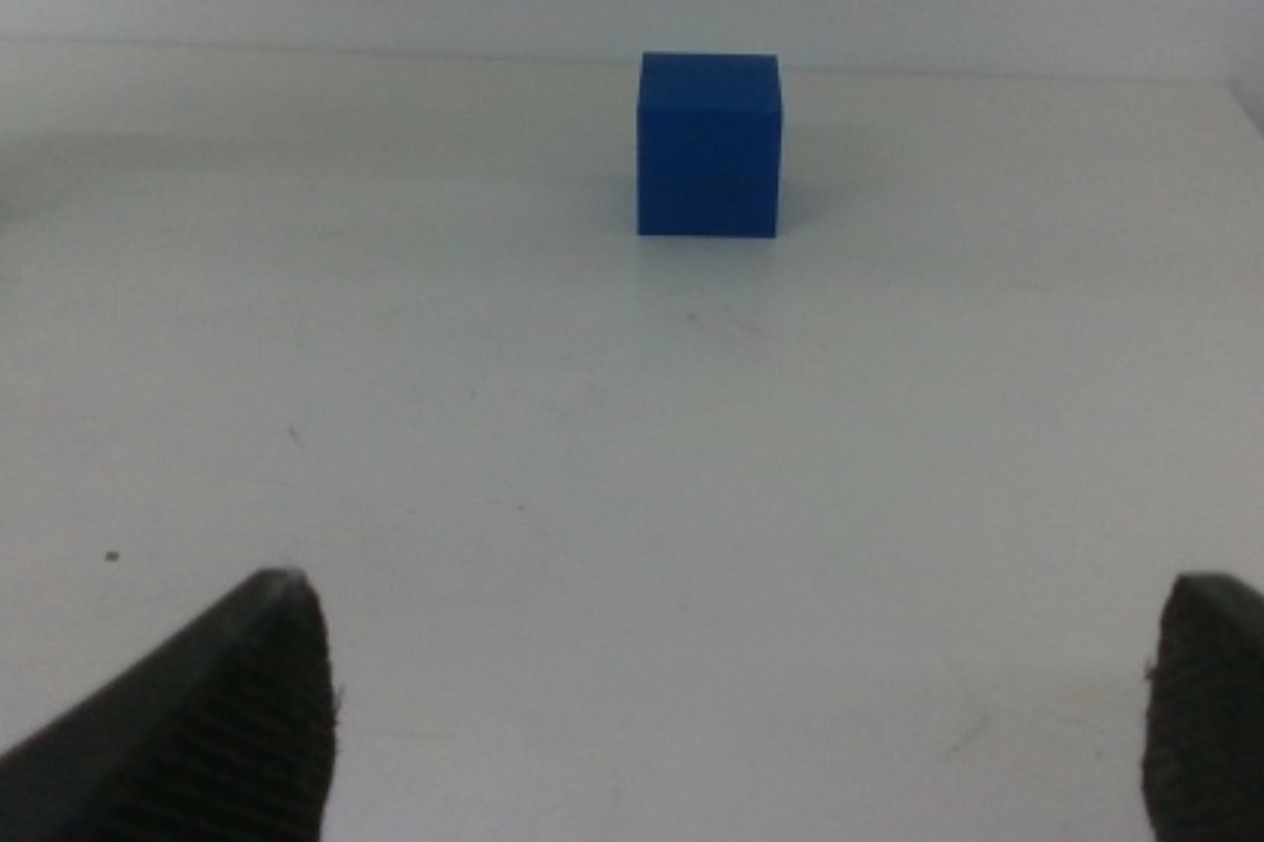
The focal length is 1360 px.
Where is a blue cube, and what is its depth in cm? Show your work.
Location: (713, 92)
Endpoints: (708, 55), (708, 233)
Size in pixels = 233 - 55 = 178 px
Real size ≈ 6.6 cm
Distance = focal length * real size / size in pixels = 1360 * 6.6 / 178 = 50.4 cm
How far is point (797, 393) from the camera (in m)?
0.413
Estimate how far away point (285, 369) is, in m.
0.419
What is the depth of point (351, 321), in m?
0.444
